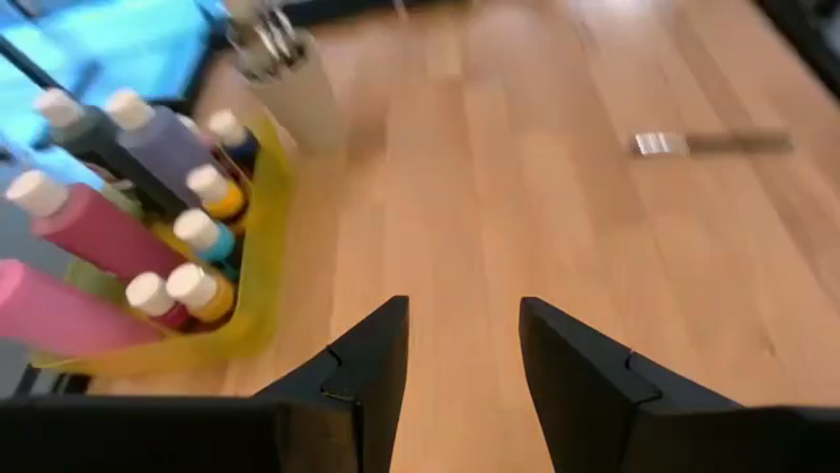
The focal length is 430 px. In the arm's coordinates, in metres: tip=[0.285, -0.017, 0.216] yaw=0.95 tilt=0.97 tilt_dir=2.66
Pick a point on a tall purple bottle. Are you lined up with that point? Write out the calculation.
Tall purple bottle: pixel (155, 137)
Spot straight below the gripper: (508, 452)
Gap right in the picture: about -0.256 m
Gap up in the picture: about 0.222 m
Picture right, in the arm's axes = (cos(yaw), sin(yaw)) = (cos(0.95), sin(0.95)) = (0.582, 0.813)
Picture up, in the arm's axes = (-sin(yaw), cos(yaw)) = (-0.813, 0.582)
Move = gap right * picture right + gap up * picture up = -0.256 * (0.582, 0.813) + 0.222 * (-0.813, 0.582) = (-0.329, -0.079) m
New position = tip + move = (0.285, -0.017) + (-0.329, -0.079) = (-0.044, -0.096) m
Distance to move = sqrt((-0.329)^2 + (-0.079)^2) = 0.338 m
Lined up (within 0.02 m)? 0.338 >= 0.02, so no
